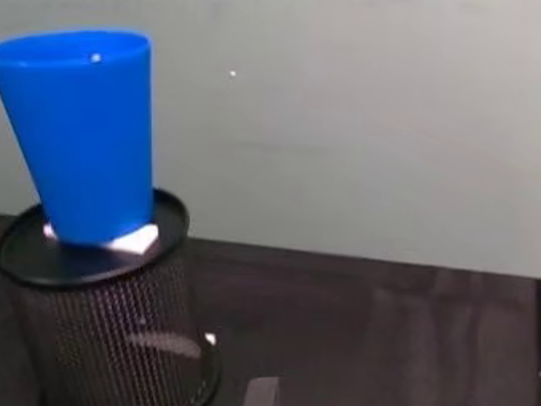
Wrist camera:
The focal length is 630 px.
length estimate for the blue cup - 9 centimetres
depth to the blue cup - 23 centimetres
